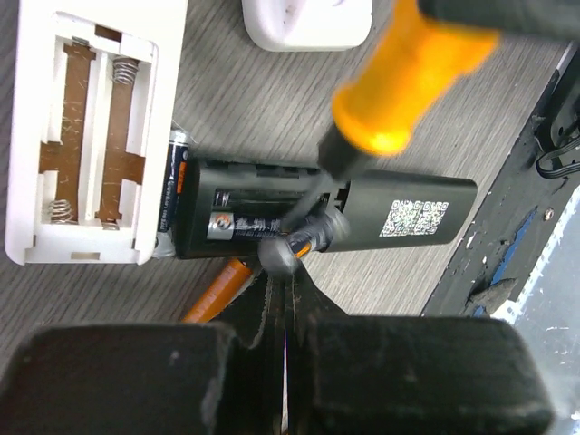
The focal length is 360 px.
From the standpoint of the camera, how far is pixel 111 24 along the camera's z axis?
8.4cm

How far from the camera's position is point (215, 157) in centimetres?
12.7

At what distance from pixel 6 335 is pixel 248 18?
124 mm

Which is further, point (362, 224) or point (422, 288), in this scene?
point (422, 288)

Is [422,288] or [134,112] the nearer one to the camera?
[134,112]

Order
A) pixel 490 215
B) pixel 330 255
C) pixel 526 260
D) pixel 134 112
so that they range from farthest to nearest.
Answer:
pixel 526 260
pixel 490 215
pixel 330 255
pixel 134 112

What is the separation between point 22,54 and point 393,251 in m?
0.173

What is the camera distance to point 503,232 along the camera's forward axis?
0.255 meters

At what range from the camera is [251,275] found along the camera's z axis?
0.138 m

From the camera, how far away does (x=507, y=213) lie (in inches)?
9.90

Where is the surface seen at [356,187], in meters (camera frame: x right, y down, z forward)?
(0.027, -0.013, 0.144)

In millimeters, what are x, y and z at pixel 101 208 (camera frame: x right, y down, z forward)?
(-54, -3, 101)

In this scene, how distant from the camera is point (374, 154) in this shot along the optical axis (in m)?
0.077

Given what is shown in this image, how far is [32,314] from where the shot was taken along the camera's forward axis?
4.27 inches

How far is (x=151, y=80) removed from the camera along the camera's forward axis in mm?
94

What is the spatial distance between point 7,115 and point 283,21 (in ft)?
0.270

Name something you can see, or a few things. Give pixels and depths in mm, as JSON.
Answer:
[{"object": "dark battery", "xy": [178, 149], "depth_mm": 109}, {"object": "orange battery", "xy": [216, 292], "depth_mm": 131}, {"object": "white remote", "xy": [82, 136], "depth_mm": 94}, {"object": "black remote", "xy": [408, 213], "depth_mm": 166}, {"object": "orange-handled screwdriver", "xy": [408, 82], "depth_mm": 61}]

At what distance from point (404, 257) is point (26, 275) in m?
0.172
